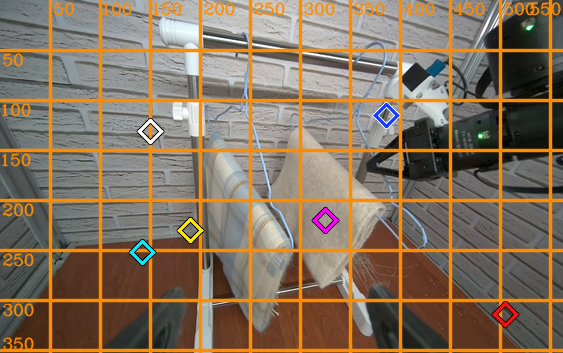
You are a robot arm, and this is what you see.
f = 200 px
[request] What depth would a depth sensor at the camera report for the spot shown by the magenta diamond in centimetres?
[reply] 32.6 cm.
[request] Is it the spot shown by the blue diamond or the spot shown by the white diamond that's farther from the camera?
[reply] The spot shown by the white diamond.
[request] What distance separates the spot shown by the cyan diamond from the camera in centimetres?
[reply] 55.8 cm.
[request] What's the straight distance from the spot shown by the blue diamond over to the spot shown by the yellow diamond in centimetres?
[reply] 64.4 cm.
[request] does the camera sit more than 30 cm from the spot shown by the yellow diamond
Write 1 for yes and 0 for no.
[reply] 1
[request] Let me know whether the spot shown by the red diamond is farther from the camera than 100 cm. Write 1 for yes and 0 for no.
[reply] 0
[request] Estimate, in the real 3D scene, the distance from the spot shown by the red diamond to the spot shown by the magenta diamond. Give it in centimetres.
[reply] 67.4 cm.
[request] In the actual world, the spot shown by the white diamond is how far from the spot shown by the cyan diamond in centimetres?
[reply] 31.8 cm.
